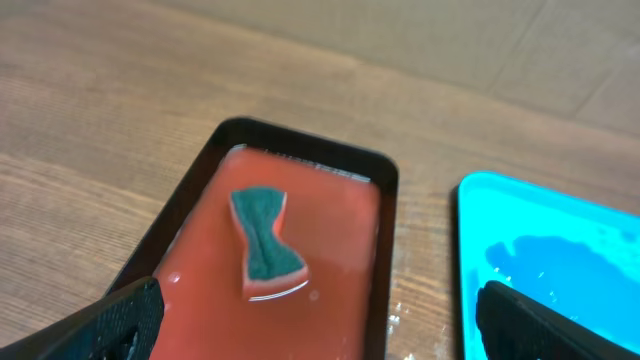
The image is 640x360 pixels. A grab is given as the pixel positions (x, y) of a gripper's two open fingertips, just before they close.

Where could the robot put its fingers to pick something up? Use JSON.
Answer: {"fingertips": [[227, 250], [293, 238]]}

